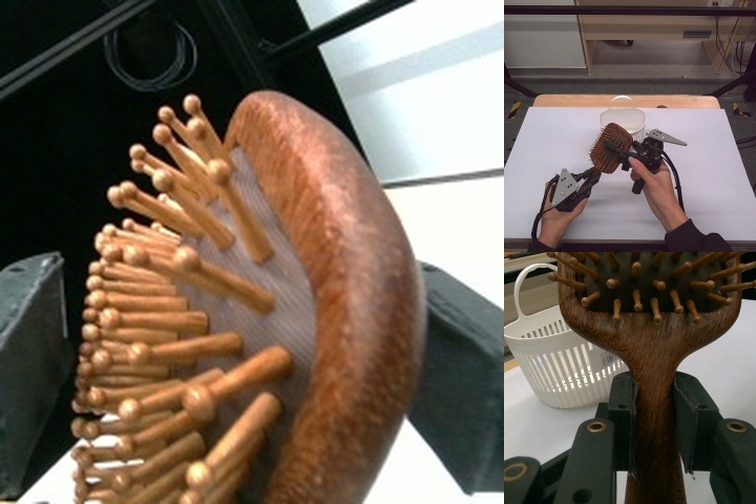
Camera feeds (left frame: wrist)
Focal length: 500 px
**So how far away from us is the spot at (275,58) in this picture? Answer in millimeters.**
approximately 1428 mm

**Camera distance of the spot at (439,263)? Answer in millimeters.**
approximately 426 mm

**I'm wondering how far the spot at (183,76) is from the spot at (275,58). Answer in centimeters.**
approximately 26.5 cm

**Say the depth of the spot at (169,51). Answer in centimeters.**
approximately 143.8 cm

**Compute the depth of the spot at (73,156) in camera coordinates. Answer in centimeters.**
approximately 128.0 cm

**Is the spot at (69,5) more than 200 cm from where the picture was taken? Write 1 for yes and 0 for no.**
0

